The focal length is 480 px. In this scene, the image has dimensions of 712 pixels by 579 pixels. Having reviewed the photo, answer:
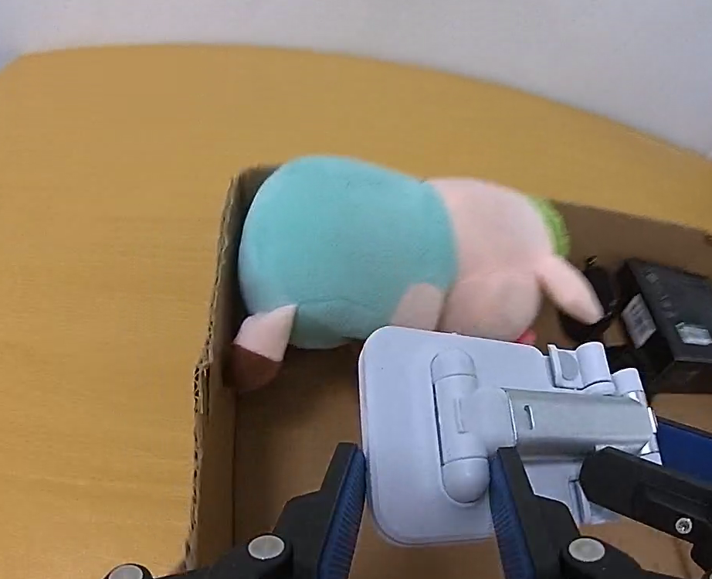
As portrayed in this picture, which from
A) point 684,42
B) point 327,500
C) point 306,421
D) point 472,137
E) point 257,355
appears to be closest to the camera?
point 327,500

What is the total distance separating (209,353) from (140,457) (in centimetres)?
9.4

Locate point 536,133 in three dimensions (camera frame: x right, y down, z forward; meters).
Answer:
(0.230, -0.211, 0.572)

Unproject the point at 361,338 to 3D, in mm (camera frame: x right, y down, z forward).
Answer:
(3, 22, 215)

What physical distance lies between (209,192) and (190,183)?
22mm

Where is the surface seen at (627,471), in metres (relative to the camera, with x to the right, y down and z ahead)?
(0.078, 0.052, 0.114)

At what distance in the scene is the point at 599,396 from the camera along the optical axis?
0.145 meters

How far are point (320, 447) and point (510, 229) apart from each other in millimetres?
146

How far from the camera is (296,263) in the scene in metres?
0.198

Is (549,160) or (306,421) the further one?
(549,160)

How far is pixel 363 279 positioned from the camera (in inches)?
7.91

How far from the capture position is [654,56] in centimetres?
62.3

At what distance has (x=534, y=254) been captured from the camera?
23.1 cm

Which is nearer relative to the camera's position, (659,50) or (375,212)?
(375,212)

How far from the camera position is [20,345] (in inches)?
9.53

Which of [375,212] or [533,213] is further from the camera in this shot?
[533,213]

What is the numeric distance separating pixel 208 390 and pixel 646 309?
0.294 metres

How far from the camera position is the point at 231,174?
0.385 m

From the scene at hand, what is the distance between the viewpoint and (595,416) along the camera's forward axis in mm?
135

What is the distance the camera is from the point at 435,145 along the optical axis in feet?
1.574

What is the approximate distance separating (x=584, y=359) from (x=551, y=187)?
368 mm

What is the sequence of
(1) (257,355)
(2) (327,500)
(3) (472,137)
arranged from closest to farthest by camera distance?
(2) (327,500), (1) (257,355), (3) (472,137)

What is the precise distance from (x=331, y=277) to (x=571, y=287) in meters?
0.127
